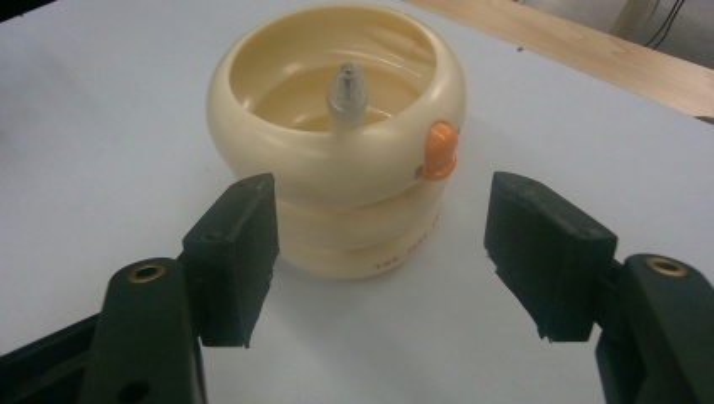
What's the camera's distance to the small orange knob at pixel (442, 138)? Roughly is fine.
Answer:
The camera is 12 cm from the small orange knob at pixel (442, 138).
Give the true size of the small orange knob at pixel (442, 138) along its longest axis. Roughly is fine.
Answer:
It's 2 cm long.
